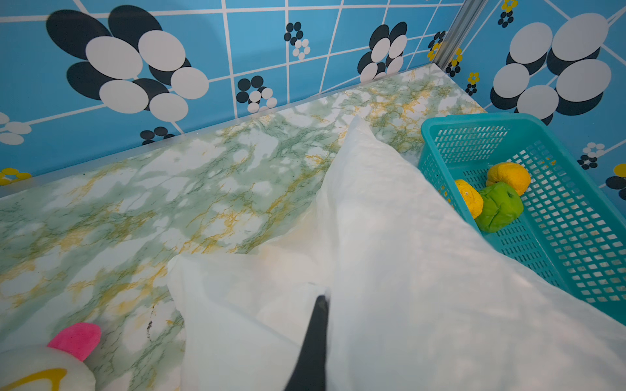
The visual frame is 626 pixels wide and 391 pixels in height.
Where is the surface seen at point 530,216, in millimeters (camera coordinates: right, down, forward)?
(381, 64, 411)

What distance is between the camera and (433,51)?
25.14 inches

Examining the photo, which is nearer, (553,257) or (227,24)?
(227,24)

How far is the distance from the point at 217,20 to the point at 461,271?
0.407 m

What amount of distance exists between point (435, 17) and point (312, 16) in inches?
13.66

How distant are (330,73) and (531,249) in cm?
50.7

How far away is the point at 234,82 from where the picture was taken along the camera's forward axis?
40.6 cm

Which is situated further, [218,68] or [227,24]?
[218,68]

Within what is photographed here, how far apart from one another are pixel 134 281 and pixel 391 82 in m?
0.615

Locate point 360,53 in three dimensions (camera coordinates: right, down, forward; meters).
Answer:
(0.079, -0.275, 0.508)

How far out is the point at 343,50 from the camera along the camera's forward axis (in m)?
0.476

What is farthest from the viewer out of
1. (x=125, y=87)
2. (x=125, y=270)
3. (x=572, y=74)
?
(x=572, y=74)

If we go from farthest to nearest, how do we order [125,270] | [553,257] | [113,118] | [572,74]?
[572,74], [553,257], [113,118], [125,270]

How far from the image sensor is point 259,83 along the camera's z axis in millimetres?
432

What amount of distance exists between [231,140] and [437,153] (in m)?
0.353

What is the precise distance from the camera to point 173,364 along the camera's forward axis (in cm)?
25.2

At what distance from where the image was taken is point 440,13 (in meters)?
0.543

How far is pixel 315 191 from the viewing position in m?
0.385

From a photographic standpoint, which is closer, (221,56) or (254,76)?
(221,56)

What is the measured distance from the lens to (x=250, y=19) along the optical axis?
0.342m

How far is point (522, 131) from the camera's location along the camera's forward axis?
1.366ft

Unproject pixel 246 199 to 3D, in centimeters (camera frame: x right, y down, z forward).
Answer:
(-13.0, 2.8, 35.9)

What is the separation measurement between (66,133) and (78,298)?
0.228 metres
